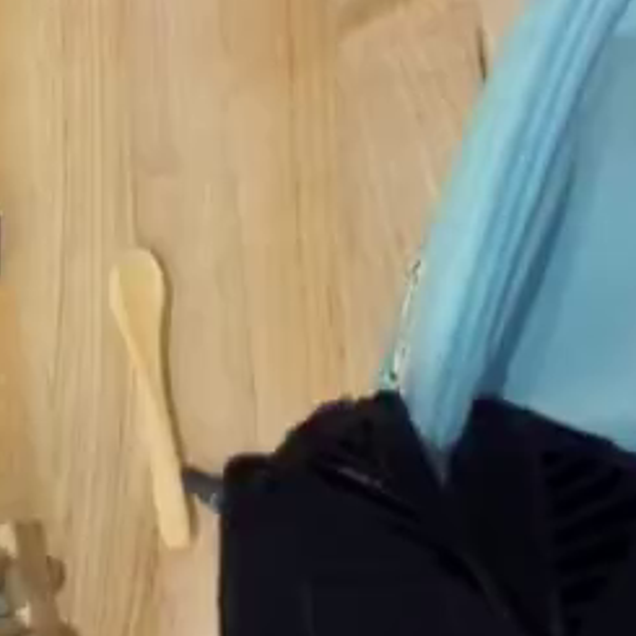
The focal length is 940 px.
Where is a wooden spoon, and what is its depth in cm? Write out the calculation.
Pixel: (136, 276)
Endpoints: (133, 250), (163, 544)
Size in the image = sqrt((163 - 133)^2 + (544 - 250)^2) = 296 px
Actual size: about 10.9 cm
Distance from the camera = focal length * actual size / size in the image = 940 * 10.9 / 296 = 34.6 cm
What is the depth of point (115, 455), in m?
0.349
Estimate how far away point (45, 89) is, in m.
0.401
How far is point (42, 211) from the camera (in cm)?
39.0
